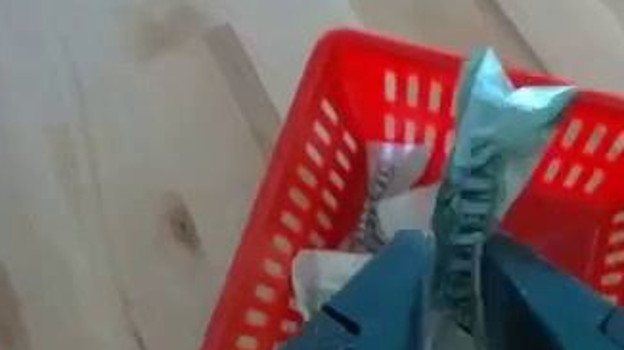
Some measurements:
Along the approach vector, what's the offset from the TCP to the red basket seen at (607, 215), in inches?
around 3.8 in

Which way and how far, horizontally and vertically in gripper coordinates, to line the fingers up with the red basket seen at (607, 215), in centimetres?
5.8 cm right, then 3.7 cm down

